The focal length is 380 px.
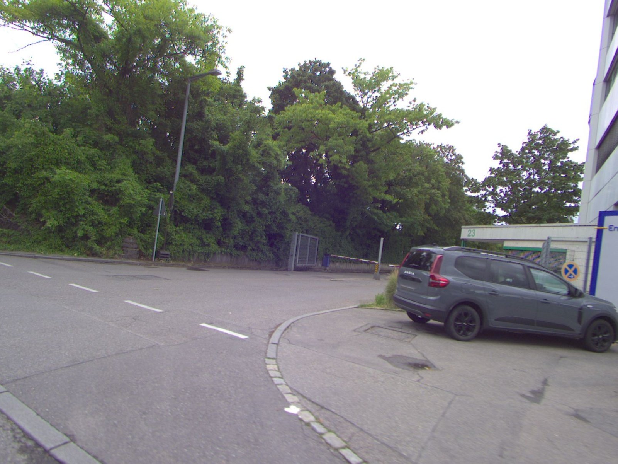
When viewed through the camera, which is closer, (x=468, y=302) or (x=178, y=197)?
(x=468, y=302)

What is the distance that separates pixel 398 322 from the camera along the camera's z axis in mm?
8213

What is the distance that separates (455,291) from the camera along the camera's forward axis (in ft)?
22.7

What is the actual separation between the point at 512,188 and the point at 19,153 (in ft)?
109

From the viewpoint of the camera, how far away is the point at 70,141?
1373 centimetres

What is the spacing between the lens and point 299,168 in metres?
28.8

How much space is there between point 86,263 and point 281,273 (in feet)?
31.8

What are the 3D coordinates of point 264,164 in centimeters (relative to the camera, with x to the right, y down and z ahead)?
(-229, -324, 1916)

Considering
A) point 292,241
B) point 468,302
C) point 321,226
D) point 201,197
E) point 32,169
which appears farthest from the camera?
point 321,226

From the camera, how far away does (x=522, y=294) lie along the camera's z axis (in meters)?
7.24

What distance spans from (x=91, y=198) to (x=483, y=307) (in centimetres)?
1404

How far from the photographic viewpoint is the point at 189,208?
17.4 m

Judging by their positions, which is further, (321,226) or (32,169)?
(321,226)

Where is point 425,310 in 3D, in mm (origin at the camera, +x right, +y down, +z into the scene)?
(2109, 1370, 6988)

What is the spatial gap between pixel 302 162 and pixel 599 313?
23.4 metres

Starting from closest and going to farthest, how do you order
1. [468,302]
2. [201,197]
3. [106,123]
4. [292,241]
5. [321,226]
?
[468,302] → [106,123] → [201,197] → [292,241] → [321,226]

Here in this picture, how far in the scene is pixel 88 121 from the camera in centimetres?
1591

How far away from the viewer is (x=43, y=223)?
44.3 feet

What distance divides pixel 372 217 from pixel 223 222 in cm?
1772

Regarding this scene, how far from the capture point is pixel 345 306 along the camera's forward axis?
9924 millimetres

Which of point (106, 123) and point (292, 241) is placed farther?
point (292, 241)

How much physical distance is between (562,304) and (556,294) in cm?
20

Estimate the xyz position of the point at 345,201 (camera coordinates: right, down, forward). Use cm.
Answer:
(290, -236, 3078)
